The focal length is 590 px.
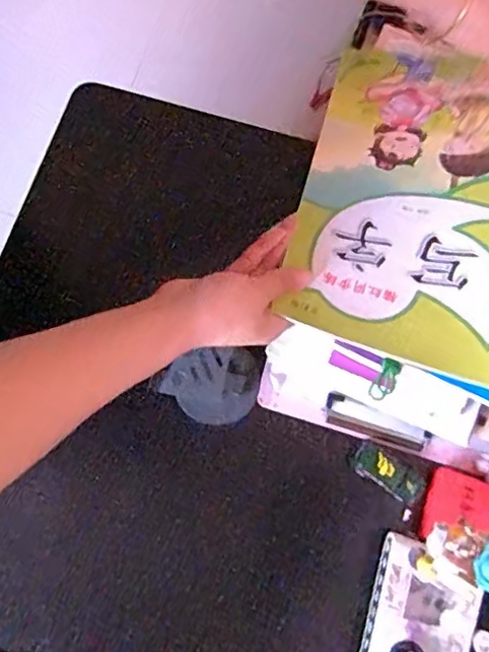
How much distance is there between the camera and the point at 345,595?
1.919ft

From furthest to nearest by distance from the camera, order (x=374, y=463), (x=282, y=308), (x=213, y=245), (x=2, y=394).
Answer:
(x=213, y=245)
(x=374, y=463)
(x=282, y=308)
(x=2, y=394)

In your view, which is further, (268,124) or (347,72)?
(268,124)

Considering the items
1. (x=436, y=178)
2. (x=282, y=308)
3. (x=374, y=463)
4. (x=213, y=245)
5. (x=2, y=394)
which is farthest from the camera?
(x=213, y=245)

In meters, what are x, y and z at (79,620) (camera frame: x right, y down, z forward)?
(-0.153, 0.264, 0.555)

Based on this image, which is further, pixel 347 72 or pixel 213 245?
pixel 213 245

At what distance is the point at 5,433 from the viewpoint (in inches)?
13.35

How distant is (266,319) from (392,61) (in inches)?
11.31

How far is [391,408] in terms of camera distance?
57.7cm

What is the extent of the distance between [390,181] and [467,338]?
0.481 ft

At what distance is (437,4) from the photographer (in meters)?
0.376

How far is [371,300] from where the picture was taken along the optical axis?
486 millimetres

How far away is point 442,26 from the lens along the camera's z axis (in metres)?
0.413

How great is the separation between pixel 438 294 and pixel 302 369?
0.152 meters

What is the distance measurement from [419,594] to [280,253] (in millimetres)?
298

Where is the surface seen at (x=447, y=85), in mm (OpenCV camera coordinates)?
(179, -217, 539)

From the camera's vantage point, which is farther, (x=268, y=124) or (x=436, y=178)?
(x=268, y=124)

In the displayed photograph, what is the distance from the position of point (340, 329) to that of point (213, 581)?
0.284 m

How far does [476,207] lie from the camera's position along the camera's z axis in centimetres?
50.5

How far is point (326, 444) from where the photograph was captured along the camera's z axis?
0.585 m

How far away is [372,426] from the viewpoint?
580 millimetres

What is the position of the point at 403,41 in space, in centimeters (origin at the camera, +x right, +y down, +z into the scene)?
(14.7, -26.8, 55.2)

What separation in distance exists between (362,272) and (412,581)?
0.836ft
